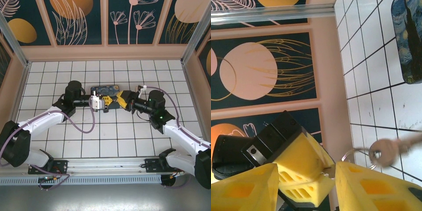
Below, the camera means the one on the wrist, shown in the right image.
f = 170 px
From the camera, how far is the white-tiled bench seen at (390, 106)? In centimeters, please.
I'd estimate 43.3 centimeters.

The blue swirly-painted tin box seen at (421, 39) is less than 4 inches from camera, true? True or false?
False.

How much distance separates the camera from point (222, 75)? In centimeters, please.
Somewhere near 72.5 centimeters.

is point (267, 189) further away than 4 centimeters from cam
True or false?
True.

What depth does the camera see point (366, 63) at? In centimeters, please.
Looks like 52.8 centimeters.

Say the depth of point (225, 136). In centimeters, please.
24.4 centimeters, roughly.

